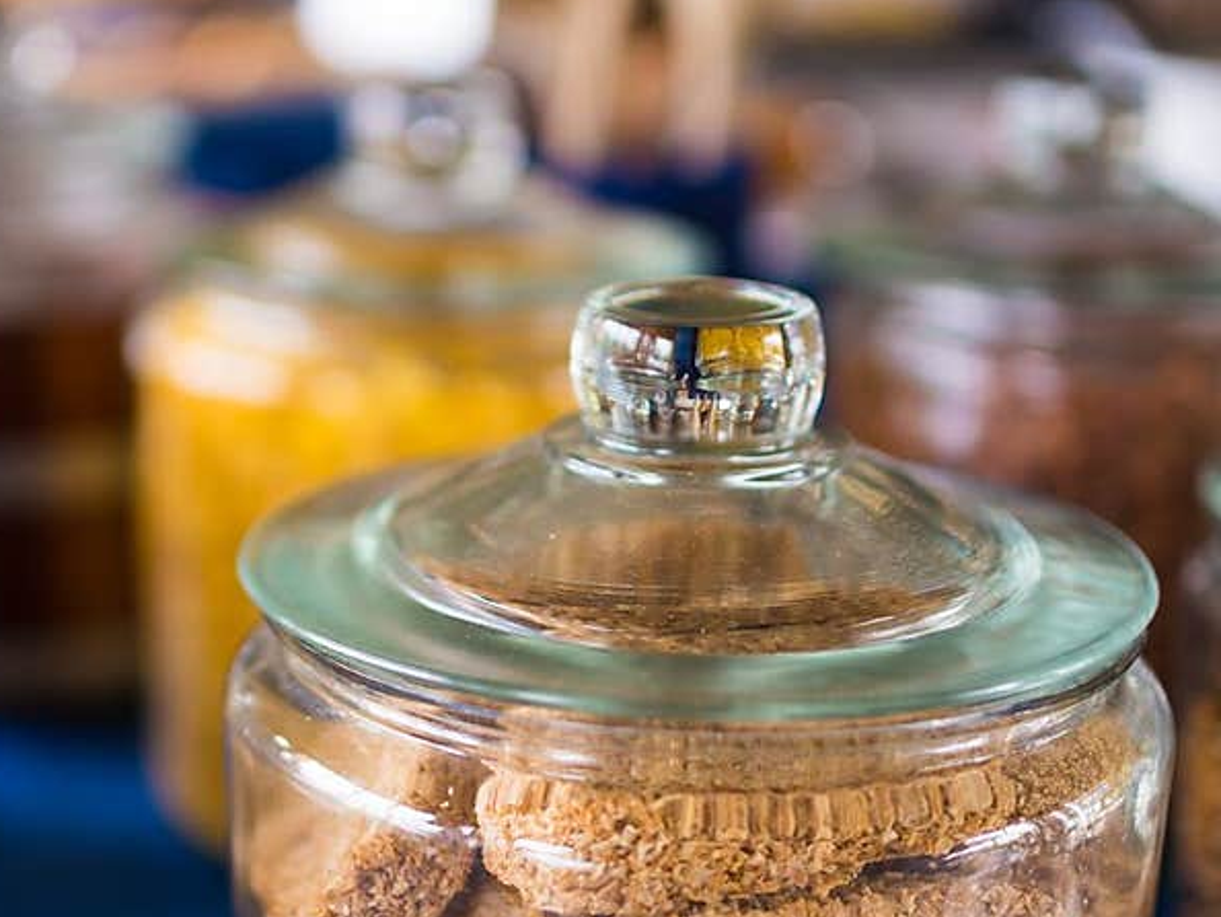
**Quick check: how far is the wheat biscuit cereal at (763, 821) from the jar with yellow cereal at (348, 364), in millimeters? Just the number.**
308

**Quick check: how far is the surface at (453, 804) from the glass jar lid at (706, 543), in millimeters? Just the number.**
62

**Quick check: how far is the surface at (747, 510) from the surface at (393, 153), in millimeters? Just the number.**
306

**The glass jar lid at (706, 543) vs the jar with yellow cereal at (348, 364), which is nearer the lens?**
glass jar lid

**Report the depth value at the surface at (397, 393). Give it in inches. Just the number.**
35.4

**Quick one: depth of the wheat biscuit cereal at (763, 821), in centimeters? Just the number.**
62.3

